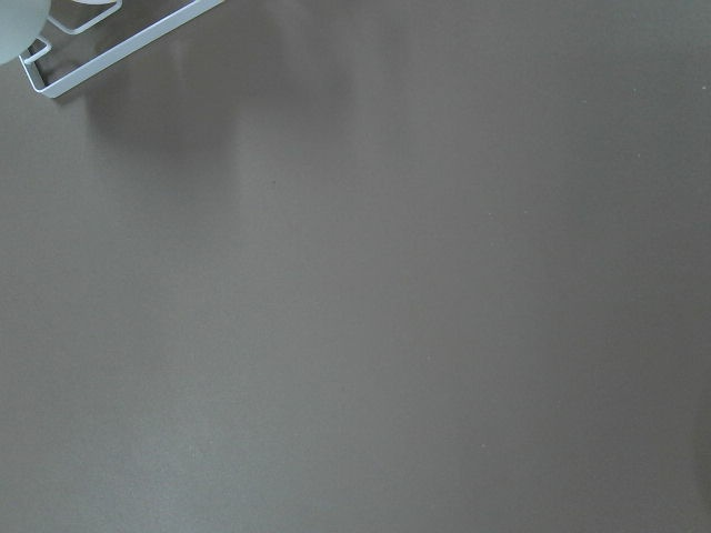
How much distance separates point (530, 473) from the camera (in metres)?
0.348

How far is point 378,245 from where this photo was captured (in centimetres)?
35.7

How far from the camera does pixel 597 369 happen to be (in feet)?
1.122

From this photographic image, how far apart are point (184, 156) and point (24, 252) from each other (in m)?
0.144

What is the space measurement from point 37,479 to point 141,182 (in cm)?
23.8

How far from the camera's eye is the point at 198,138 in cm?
37.0

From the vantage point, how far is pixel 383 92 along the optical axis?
35.4cm

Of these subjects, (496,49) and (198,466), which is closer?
(496,49)

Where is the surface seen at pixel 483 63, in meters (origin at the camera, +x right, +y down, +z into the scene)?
(0.086, -0.138, 0.347)

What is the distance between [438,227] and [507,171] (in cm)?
5.9

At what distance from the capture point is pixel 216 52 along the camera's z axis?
1.204 ft

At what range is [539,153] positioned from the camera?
0.344 m

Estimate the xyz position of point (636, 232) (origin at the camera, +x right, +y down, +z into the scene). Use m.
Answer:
(0.183, -0.024, 0.338)

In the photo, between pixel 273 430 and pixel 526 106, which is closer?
pixel 526 106

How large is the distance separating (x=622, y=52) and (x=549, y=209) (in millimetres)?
112

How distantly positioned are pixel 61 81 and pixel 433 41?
265 mm

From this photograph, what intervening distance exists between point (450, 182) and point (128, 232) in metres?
0.234

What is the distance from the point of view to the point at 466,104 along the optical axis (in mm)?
348

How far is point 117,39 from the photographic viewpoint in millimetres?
372

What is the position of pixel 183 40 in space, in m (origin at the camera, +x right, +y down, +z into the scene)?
(-0.123, -0.164, 0.370)
